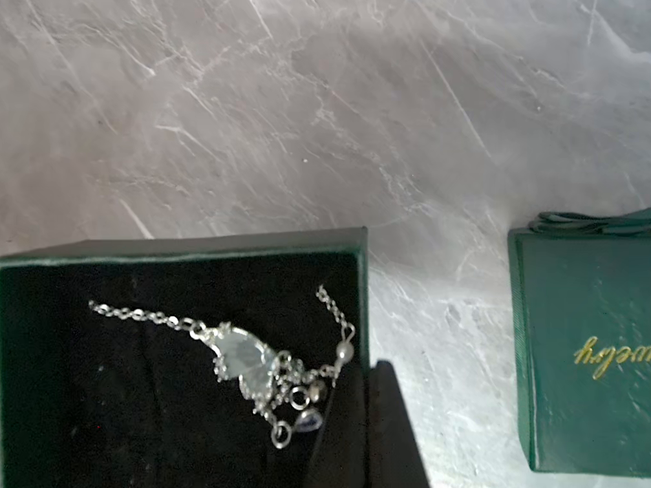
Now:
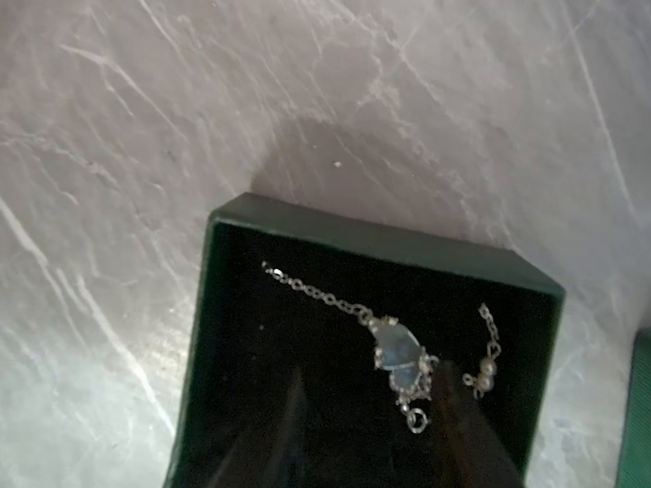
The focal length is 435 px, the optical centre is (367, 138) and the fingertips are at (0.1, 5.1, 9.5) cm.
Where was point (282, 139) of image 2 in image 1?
[273, 153]
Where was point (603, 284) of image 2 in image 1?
[479, 205]
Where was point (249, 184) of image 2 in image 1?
[257, 181]
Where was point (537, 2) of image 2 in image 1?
[405, 44]
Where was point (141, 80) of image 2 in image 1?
[197, 136]
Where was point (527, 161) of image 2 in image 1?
[415, 137]
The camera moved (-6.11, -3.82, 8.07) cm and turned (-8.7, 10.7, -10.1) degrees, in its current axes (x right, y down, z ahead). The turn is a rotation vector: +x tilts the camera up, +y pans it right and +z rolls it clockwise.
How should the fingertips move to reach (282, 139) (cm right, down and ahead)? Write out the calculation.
Same point in image 1: (273, 153)
Lens distortion: small
Without the rotation = (273, 153) rotated by (8.7, -10.7, 10.1) degrees = (187, 60)
Shift in x = 187 - 282 = -95 px
Pixels from centre = 187 - 367 = -180 px
Depth = (focal length · move right - pixels from centre · move ahead) / shift = (435 · (-6.11) - (-180) · 8.07) / (-95) = (-2657.85 - (-1452.6)) / (-95) = -1205.25 / (-95) = 12.7 cm
Right of the camera = (x - centre x) · depth / focal length = (282 - 367) · 12.7 / 435 = -2.5 cm
Down from the camera = (y - centre y) · depth / focal length = (139 - 138) · 12.7 / 435 = 0.0 cm
Offset = (right, down, depth) - fingertips = (-2.5, 0.0, 12.7) - (0.1, 5.1, 9.5) = (-2.6, -5.1, 3.2) cm
Between the fingers? no
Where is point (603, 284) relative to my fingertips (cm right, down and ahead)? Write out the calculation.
Same point in image 1: (479, 205)
Lens distortion: small
Without the rotation = (479, 205) rotated by (8.7, -10.7, 10.1) degrees = (388, 148)
Shift in x = 388 - 603 = -215 px
Pixels from centre = 388 - 367 = 21 px
Depth = (focal length · move right - pixels from centre · move ahead) / shift = (435 · (-6.11) - 21 · 8.07) / (-215) = (-2657.85 - 169.47) / (-215) = -2827.32 / (-215) = 13.2 cm
Right of the camera ≈ 7.2 cm
Down from the camera ≈ 4.2 cm
Offset = (right, down, depth) - fingertips = (7.2, 4.2, 13.2) - (0.1, 5.1, 9.5) = (7.1, -0.9, 3.7) cm
Between the fingers? no
